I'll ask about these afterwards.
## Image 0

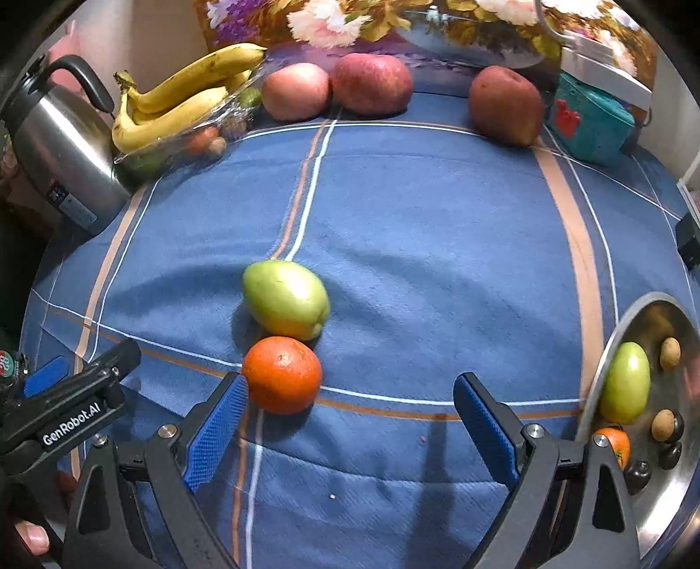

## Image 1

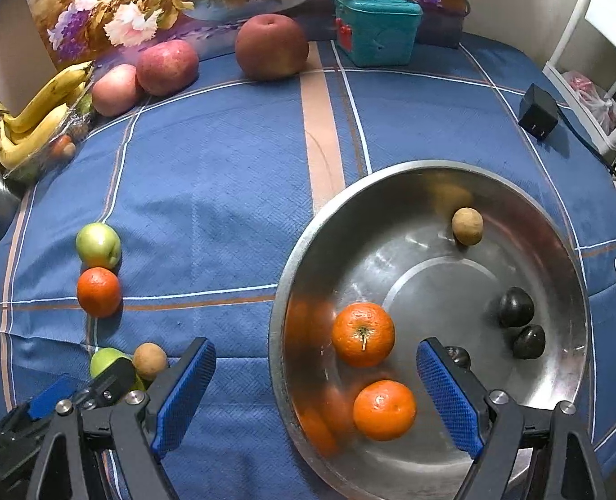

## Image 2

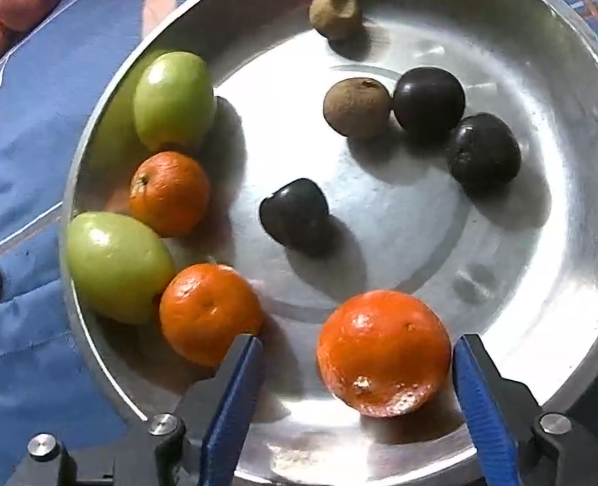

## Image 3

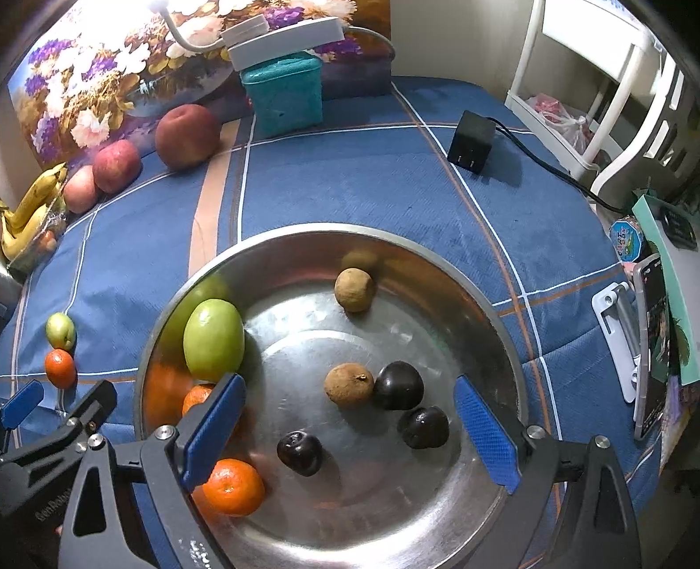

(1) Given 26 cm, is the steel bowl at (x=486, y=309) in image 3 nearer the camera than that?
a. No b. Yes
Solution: b. Yes
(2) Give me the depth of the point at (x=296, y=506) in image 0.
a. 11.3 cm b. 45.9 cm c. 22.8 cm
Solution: a. 11.3 cm
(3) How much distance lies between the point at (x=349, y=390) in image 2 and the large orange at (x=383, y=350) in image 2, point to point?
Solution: 1.7 cm
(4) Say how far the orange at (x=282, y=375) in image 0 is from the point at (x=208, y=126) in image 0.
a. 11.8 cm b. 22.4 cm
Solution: b. 22.4 cm
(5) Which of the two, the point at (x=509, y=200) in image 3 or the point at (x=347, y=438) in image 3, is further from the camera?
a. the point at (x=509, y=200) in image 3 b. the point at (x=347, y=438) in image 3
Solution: a. the point at (x=509, y=200) in image 3
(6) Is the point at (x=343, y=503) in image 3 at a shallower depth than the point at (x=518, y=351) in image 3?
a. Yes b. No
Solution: a. Yes
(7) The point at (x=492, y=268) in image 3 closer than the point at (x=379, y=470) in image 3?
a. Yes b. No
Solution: b. No
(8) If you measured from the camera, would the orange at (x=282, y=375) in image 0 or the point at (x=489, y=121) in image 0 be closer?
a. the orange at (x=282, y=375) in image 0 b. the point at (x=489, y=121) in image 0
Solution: a. the orange at (x=282, y=375) in image 0
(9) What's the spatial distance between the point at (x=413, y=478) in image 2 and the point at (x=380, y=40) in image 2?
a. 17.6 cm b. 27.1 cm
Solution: a. 17.6 cm
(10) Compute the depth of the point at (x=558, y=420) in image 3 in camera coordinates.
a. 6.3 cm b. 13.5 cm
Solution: b. 13.5 cm
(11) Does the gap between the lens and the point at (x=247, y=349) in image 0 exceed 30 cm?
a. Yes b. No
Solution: b. No
